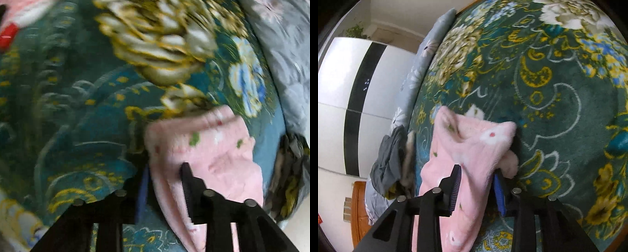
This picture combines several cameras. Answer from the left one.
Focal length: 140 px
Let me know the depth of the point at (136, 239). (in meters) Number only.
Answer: 0.136
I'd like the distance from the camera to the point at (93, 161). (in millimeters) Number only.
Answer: 131
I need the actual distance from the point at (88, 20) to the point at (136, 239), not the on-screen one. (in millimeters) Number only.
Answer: 278
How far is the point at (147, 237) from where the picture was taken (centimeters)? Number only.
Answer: 14.4
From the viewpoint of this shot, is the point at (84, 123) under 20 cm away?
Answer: Yes.
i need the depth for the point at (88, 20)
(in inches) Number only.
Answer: 4.9
